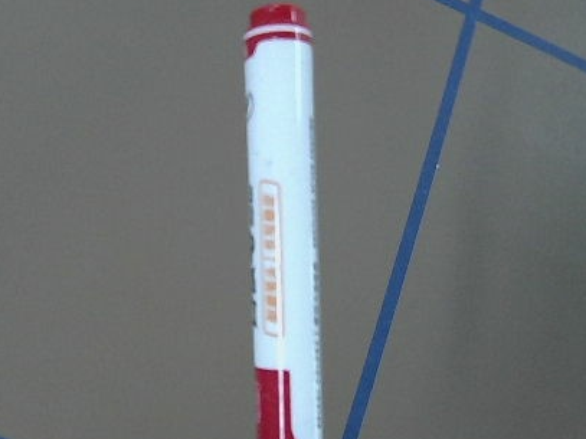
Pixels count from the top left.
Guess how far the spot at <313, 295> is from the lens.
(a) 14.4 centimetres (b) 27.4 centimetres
a
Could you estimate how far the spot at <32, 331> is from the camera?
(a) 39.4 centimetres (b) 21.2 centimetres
a
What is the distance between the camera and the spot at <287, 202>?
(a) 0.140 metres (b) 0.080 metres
a
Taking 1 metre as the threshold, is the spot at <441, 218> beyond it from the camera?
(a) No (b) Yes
a
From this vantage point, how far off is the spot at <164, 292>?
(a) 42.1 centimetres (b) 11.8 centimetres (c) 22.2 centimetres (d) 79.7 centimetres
a
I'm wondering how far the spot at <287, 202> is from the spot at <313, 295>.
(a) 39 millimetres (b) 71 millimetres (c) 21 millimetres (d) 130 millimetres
c
